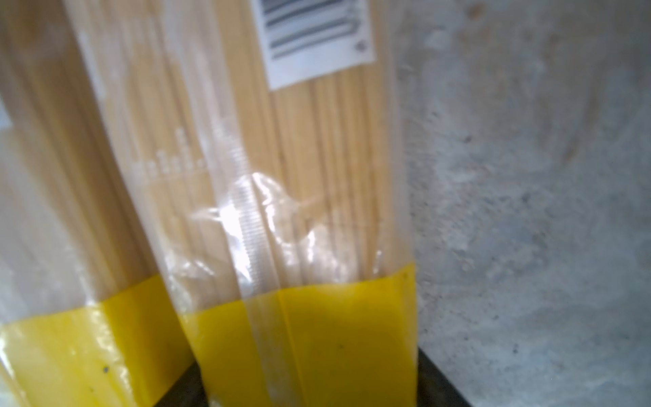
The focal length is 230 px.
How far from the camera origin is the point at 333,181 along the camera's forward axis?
0.183 ft

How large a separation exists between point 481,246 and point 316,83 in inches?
3.32

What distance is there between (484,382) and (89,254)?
155mm

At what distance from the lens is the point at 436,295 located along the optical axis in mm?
93

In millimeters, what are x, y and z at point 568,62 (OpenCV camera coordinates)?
(83, -47, 75)

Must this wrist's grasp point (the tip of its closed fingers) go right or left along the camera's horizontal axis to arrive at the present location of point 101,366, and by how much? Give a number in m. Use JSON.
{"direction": "left", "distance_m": 0.061}

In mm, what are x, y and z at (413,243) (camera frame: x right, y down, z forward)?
(38, 10, 87)

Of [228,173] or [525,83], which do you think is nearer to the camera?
[228,173]

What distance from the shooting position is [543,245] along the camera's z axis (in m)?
0.09

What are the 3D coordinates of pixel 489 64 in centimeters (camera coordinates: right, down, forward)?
(5.8, -4.7, 7.6)

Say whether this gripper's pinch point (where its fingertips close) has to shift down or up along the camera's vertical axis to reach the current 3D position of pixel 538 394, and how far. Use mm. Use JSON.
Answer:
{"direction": "down", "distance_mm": 24}

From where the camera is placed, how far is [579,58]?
0.07 m

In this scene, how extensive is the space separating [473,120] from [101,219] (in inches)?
4.77

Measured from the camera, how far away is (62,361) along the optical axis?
0.214ft

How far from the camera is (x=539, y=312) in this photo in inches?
3.71

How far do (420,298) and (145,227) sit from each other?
0.325 feet

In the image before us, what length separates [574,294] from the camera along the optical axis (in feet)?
0.30

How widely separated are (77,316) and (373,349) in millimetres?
81

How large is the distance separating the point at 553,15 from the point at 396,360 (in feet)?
0.36

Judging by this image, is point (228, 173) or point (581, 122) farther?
point (581, 122)

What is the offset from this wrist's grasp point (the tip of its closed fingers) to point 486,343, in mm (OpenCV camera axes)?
(73, 1, 3)

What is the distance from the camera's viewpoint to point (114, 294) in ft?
0.21

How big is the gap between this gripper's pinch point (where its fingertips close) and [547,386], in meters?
0.11

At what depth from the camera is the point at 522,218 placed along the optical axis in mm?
86

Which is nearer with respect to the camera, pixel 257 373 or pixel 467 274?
pixel 257 373
